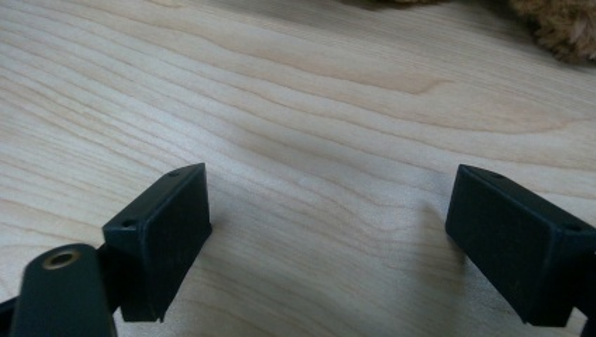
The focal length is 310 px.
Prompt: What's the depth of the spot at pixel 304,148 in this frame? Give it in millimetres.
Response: About 119 millimetres from the camera.

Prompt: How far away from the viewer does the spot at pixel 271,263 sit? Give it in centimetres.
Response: The camera is 10.0 centimetres from the spot at pixel 271,263.

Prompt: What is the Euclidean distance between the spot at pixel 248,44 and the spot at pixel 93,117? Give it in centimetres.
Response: Straight line: 7.5 centimetres.

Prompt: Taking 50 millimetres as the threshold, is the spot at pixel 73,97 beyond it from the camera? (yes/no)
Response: Yes

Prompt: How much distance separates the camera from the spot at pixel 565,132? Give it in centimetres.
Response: Maybe 12.1 centimetres.

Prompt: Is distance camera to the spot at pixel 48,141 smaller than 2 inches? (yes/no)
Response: No

